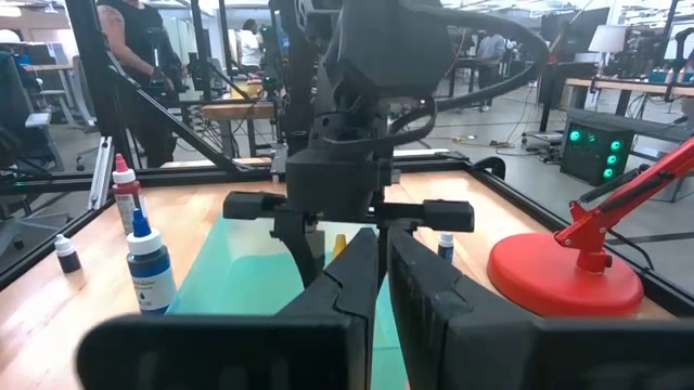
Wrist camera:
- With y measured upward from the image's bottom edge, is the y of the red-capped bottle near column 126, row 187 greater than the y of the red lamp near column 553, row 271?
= yes
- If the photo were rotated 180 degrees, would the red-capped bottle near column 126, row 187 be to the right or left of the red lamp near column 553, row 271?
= right
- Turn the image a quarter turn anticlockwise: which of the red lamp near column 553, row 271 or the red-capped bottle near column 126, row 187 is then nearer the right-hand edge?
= the red lamp
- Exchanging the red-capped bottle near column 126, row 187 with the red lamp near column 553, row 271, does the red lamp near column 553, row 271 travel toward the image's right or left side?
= left
